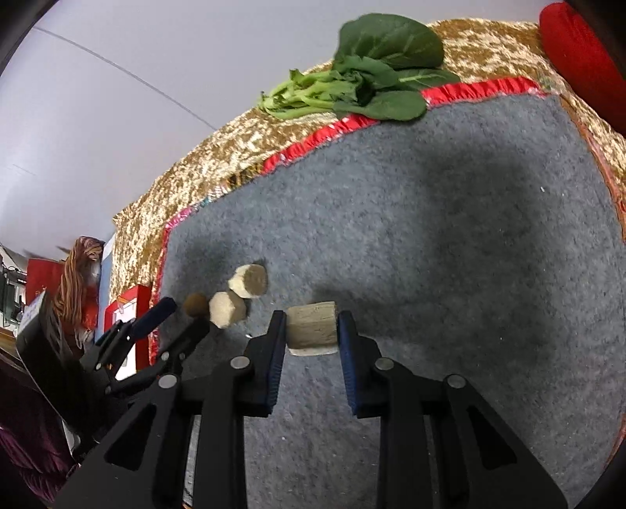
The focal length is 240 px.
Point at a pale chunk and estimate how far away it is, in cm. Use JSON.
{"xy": [312, 329], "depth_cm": 11.0}
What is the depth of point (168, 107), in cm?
23.0
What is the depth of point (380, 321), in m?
0.120
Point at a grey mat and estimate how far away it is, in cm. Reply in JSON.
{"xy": [431, 235], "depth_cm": 11.1}
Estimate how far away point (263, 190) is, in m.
0.180
